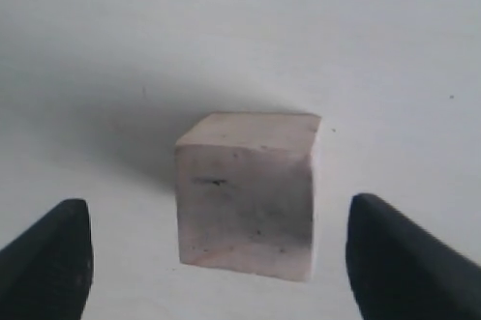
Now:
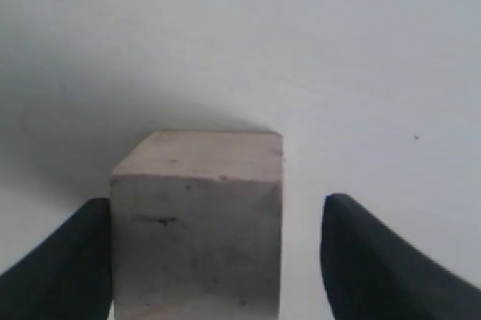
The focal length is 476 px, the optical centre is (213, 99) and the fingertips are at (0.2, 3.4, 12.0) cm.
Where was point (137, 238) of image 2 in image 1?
[196, 196]
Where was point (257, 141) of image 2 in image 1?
[297, 121]
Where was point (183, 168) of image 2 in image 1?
[231, 140]
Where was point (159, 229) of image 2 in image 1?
[213, 189]
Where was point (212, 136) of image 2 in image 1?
[260, 117]
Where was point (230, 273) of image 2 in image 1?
[270, 225]
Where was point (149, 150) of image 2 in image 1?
[205, 127]
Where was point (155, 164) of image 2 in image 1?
[209, 138]
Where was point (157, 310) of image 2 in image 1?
[213, 255]
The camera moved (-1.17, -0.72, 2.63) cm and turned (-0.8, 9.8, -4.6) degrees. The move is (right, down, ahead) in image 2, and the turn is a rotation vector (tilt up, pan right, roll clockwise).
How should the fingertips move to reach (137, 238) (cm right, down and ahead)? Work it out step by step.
Match in image 1: (196, 196)
Lens distortion: small
Without the rotation = (196, 196) rotated by (0.8, -9.8, 4.6) degrees = (106, 186)
Shift in y = 186 − 238 = -52 px
Pixels from centre = 186 − 99 = 87 px
Depth = (focal length × move down − pixels from centre × move ahead) / shift = (476 × (-0.72) − 87 × 2.63) / (-52) = (-342.72 − 228.81) / (-52) = -571.53 / (-52) = 11.0 cm
Right of the camera = (x − centre x) × depth / focal length = (137 − 213) × 11.0 / 476 = -1.8 cm
Down from the camera = (y − centre y) × depth / focal length = (238 − 99) × 11.0 / 476 = 3.2 cm
From the fingertips = (right, down, depth) − fingertips = (-1.8, 3.2, 11.0) − (0.2, 3.4, 12.0) = (-2.0, -0.2, -1.0) cm
Would closing now pinch that exact spot? yes
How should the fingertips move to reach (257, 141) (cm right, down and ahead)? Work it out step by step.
Match in image 1: (297, 121)
Lens distortion: small
Without the rotation = (297, 121) rotated by (0.8, -9.8, 4.6) degrees = (213, 117)
Shift in x = 213 − 257 = -44 px
Pixels from centre = 213 − 213 = 0 px
Depth = (focal length × move right − pixels from centre × move ahead) / shift = (476 × (-1.17) − 0 × 2.63) / (-44) = (-556.92 − 0) / (-44) = -556.92 / (-44) = 12.7 cm
Right of the camera = (x − centre x) × depth / focal length = (257 − 213) × 12.7 / 476 = 1.2 cm
Down from the camera = (y − centre y) × depth / focal length = (141 − 99) × 12.7 / 476 = 1.1 cm
From the fingertips = (right, down, depth) − fingertips = (1.2, 1.1, 12.7) − (0.2, 3.4, 12.0) = (1.0, -2.3, 0.7) cm
Would closing now pinch that exact spot? no
